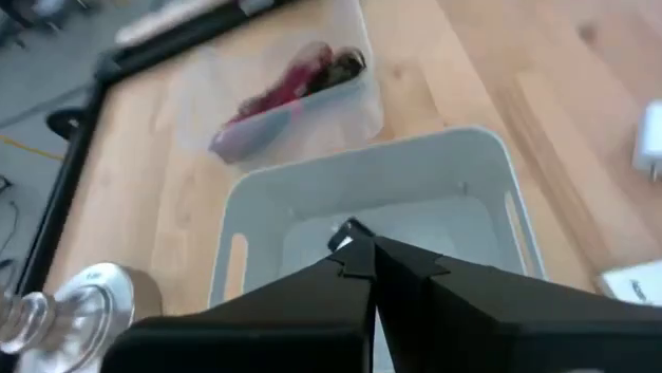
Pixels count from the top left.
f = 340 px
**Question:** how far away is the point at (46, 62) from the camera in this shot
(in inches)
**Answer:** 118.2 inches

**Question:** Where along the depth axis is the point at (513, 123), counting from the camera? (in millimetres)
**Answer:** 286 millimetres

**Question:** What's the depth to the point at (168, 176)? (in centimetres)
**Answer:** 41.1 centimetres

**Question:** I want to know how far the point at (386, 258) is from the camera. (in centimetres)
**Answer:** 8.5 centimetres

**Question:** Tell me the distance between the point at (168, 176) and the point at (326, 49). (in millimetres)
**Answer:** 238 millimetres

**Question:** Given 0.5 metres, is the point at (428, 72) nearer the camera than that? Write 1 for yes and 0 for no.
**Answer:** 1

